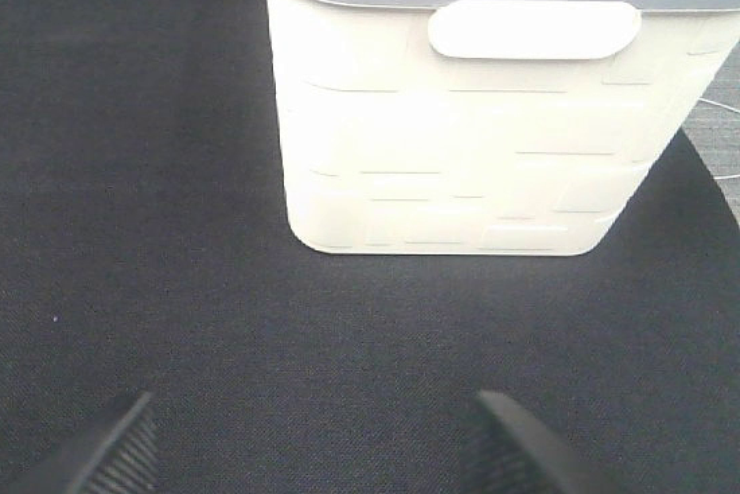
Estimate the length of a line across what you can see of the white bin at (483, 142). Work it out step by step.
True span ~ 21.4 cm
Opposite edges: (277, 111), (690, 111)
Span in the image = 690 - 277 = 413 px
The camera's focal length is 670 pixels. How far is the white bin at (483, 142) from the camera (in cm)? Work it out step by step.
Distance from the camera = focal length * true span / span in the image = 670 * 21.4 / 413 = 34.7 cm
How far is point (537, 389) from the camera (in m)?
0.390
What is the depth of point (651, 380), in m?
0.395
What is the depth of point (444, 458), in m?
0.363
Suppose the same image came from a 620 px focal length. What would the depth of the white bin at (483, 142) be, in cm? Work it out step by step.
Distance from the camera = focal length * true span / span in the image = 620 * 21.4 / 413 = 32.1 cm
